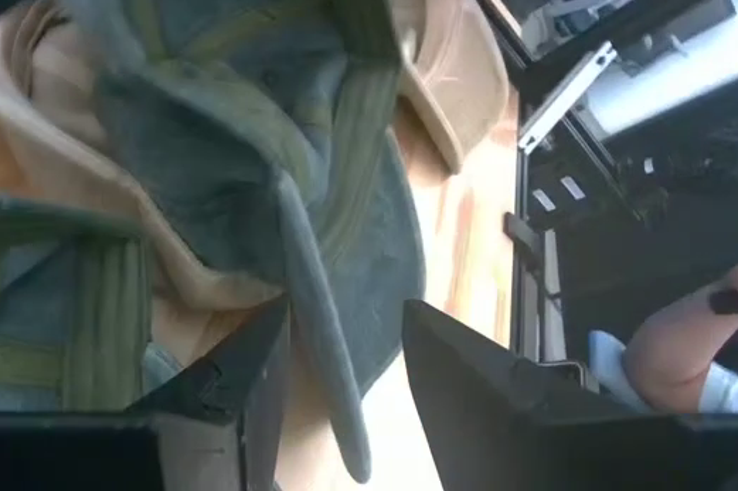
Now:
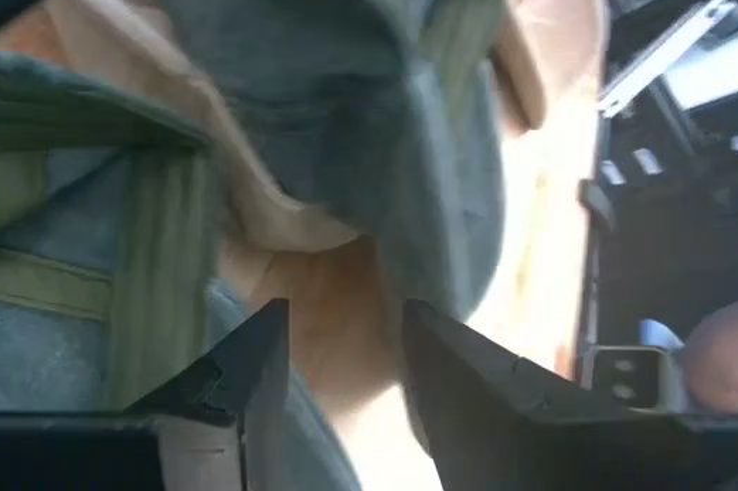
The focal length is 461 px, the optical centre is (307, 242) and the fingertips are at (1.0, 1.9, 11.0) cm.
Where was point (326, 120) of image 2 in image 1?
[228, 211]
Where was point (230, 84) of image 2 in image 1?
[151, 185]
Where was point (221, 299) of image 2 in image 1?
[157, 359]
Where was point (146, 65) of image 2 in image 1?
[81, 173]
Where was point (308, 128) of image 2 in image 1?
[214, 218]
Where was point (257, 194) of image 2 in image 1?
[185, 268]
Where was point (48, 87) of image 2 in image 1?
out of view
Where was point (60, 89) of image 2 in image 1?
[8, 211]
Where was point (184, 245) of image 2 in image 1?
[123, 317]
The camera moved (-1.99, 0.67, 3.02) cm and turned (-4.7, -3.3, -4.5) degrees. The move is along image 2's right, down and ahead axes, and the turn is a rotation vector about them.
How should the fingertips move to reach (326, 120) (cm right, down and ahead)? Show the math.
In image 1: (228, 211)
Lens distortion: small
Corrected for the turn = (228, 211) rotated by (4.7, 3.3, 4.5) degrees = (259, 168)
Shift in x = 259 - 326 = -67 px
Pixels from centre = 259 - 307 = -48 px
Depth = (focal length · move right - pixels from centre · move ahead) / shift = (461 · (-1.99) - (-48) · 3.02) / (-67) = (-917.39 - (-144.96)) / (-67) = -772.43 / (-67) = 11.5 cm
Right of the camera = (x - centre x) · depth / focal length = (326 - 307) · 11.5 / 461 = 0.5 cm
Down from the camera = (y - centre y) · depth / focal length = (120 - 242) · 11.5 / 461 = -3.0 cm
From the fingertips = (right, down, depth) - fingertips = (0.5, -3.0, 11.5) - (1.0, 1.9, 11.0) = (-0.5, -4.9, 0.5) cm
If I closed now, would that point be between the fingertips? no
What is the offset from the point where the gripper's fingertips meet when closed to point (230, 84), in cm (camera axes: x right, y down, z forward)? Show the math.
In image 1: (151, 185)
Lens distortion: small
Corrected for the turn = (151, 185) rotated by (4.7, 3.3, 4.5) degrees = (184, 136)
Shift in y = 136 - 84 = 52 px
Pixels from centre = 136 - 242 = -106 px
Depth = (focal length · move down - pixels from centre · move ahead) / shift = (461 · 0.67 - (-106) · 3.02) / 52 = (308.87 - (-320.12)) / 52 = 628.99 / 52 = 12.1 cm
Right of the camera = (x - centre x) · depth / focal length = (230 - 307) · 12.1 / 461 = -2.0 cm
Down from the camera = (y - centre y) · depth / focal length = (84 - 242) · 12.1 / 461 = -4.1 cm
From the fingertips = (right, down, depth) - fingertips = (-2.0, -4.1, 12.1) - (1.0, 1.9, 11.0) = (-3.0, -6.0, 1.1) cm
If I closed now, would that point be between the fingertips? no
